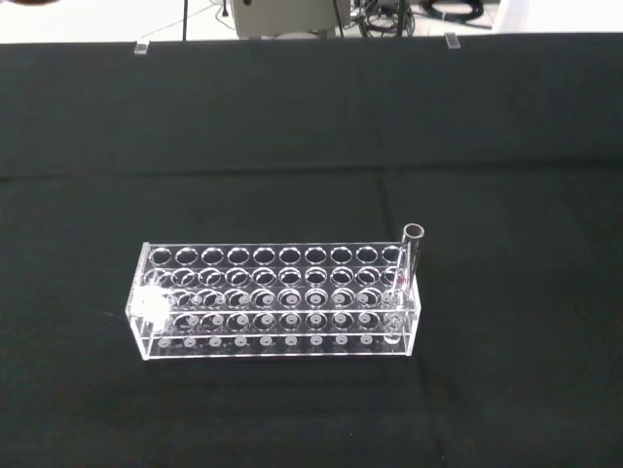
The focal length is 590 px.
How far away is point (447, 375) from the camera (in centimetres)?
54.5

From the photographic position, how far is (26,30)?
7.959 feet

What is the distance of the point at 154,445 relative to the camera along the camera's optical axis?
49.9cm

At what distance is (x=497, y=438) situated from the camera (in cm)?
50.5

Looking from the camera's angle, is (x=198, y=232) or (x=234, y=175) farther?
(x=234, y=175)

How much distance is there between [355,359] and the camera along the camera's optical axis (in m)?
0.556

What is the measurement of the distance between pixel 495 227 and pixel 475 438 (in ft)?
0.853

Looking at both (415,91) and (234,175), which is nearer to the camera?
(234,175)

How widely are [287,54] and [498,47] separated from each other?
341 mm

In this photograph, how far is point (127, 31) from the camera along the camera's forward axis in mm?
2427

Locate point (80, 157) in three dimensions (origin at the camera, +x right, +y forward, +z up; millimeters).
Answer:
(-297, 761, 99)

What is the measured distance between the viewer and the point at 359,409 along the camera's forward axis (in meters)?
0.521

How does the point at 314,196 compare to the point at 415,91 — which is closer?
the point at 314,196

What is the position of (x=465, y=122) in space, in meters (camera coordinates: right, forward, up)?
(0.209, 0.822, 0.155)

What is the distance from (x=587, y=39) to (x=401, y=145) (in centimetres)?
43.9

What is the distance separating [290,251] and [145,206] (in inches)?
8.93

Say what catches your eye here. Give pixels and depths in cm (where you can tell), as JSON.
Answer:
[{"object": "clear plastic rack", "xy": [276, 303]}, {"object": "test tube", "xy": [412, 264], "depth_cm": 49.8}]

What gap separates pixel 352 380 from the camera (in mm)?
541
